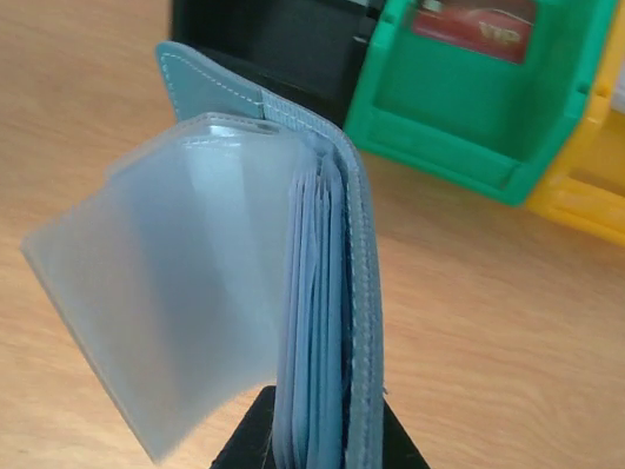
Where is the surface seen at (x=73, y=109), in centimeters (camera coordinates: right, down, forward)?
(-17.1, -9.0, 33.3)

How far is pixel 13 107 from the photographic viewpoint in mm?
333

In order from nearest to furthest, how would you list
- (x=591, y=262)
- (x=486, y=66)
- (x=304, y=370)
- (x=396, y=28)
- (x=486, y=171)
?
(x=304, y=370) → (x=396, y=28) → (x=486, y=171) → (x=591, y=262) → (x=486, y=66)

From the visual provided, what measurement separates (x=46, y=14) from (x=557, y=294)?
41.9 centimetres

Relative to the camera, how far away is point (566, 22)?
30.6 cm

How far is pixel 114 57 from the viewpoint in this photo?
341mm

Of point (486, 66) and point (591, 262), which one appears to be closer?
point (591, 262)

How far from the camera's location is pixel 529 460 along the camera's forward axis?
0.287 metres

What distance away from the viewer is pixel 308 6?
34.4 cm

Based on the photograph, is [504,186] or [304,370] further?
[504,186]

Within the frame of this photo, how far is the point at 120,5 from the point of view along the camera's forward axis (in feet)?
1.145

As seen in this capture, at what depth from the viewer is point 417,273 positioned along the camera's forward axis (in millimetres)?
310

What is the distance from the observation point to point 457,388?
296 millimetres

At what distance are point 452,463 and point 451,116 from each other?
9.18 inches

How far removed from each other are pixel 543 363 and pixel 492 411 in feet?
0.153

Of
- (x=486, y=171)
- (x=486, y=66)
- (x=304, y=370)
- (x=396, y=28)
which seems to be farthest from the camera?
(x=486, y=66)

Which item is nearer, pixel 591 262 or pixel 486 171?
pixel 486 171

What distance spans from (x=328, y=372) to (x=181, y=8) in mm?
268

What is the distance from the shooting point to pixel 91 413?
0.293m

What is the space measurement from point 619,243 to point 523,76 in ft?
0.448

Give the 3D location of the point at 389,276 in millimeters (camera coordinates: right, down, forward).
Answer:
(51, 28, 310)

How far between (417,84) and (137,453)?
31.2cm

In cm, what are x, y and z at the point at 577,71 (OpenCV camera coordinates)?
(14.6, -9.0, 25.5)
